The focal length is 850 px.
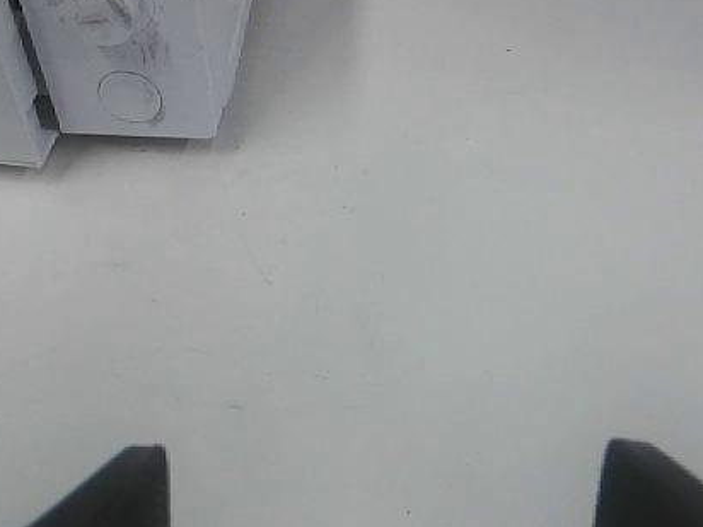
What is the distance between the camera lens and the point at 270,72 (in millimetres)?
595

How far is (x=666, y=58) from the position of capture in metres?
0.61

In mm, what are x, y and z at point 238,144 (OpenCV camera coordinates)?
(-71, -75, 543)

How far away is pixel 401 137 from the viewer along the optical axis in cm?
55.0

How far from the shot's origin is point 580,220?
0.50m

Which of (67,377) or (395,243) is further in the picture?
(395,243)

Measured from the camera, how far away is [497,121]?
0.56 m

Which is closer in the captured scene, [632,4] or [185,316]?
[185,316]

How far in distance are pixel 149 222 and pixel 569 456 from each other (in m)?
0.27

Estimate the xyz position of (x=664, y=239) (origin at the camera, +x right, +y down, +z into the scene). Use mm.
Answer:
(182, -14, 492)

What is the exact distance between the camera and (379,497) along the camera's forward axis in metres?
0.38

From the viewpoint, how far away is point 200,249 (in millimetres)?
482

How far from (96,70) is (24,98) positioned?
51mm

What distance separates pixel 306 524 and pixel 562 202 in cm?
25.2

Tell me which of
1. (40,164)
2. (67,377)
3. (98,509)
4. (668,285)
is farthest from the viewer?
(40,164)

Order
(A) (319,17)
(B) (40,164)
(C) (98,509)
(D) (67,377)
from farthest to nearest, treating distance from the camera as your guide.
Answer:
(A) (319,17) → (B) (40,164) → (D) (67,377) → (C) (98,509)

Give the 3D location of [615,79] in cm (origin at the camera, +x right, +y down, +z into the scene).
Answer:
(18.4, -12.9, 59.5)

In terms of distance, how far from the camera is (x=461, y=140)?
54.8 centimetres

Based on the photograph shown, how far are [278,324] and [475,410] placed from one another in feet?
0.37

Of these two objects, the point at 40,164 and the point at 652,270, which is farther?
the point at 40,164

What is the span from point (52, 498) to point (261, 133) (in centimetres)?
26.3

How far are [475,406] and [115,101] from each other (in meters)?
0.27

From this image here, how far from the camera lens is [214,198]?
510 millimetres
